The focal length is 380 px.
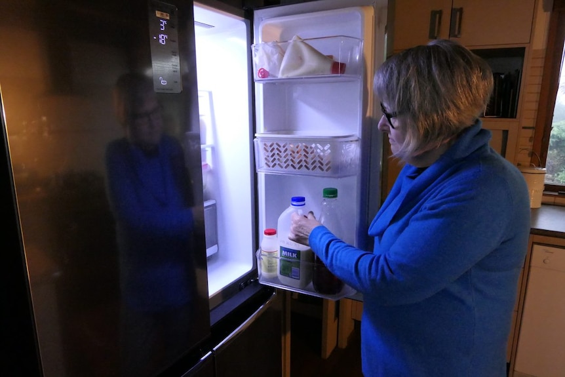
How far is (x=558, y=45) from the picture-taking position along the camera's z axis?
2.15m

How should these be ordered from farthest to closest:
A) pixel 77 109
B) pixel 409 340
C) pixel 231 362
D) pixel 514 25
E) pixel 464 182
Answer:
pixel 514 25
pixel 231 362
pixel 409 340
pixel 464 182
pixel 77 109

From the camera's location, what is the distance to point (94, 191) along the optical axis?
74 cm

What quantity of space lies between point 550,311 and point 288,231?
5.04 ft

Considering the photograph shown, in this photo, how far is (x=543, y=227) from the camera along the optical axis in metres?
1.88

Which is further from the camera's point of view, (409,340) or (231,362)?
(231,362)

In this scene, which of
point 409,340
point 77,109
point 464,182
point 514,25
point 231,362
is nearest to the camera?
point 77,109

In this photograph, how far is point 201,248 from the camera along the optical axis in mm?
1052

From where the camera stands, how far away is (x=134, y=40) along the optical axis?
795 millimetres

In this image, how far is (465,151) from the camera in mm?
854

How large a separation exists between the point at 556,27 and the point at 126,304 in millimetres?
2578

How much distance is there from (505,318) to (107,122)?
3.55 ft

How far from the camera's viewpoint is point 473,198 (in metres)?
0.80

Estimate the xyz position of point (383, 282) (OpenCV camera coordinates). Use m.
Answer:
(0.24, 0.22, 0.89)

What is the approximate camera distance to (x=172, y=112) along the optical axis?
912 mm

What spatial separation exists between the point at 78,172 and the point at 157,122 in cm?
22

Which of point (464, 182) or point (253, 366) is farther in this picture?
point (253, 366)

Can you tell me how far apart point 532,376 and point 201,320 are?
1.94 metres

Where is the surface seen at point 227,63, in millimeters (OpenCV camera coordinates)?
(-199, -453, 1367)

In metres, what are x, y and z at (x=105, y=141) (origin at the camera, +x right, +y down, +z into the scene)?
(-0.35, -0.09, 0.75)

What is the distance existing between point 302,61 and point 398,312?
78 cm

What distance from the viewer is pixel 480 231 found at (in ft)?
2.65

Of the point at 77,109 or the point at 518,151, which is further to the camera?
the point at 518,151
